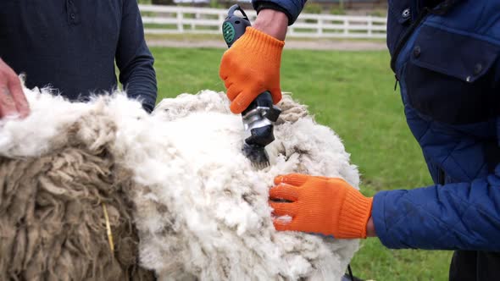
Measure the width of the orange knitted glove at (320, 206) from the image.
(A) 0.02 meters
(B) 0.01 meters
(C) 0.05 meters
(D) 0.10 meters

D

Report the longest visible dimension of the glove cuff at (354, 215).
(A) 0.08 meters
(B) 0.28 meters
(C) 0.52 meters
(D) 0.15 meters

A

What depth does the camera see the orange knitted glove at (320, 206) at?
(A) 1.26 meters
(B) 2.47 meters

A

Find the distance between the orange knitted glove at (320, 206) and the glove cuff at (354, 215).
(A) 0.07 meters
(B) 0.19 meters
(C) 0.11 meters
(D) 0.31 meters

A

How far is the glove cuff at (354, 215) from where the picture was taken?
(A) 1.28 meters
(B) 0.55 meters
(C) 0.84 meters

A

